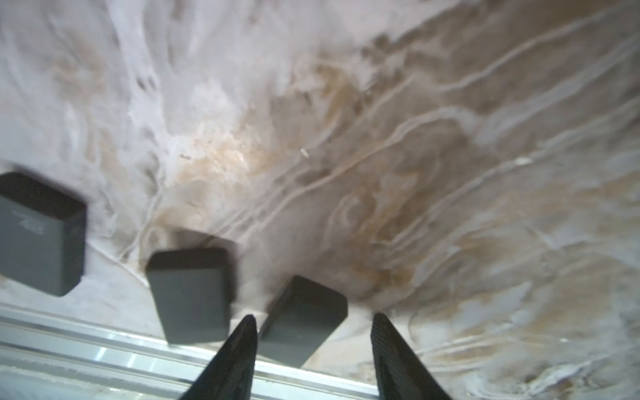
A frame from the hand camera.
pointing at the dark eraser at (301,322): required horizontal and vertical move
Use centimeters.
Left: 0.6 cm, up: 0.6 cm

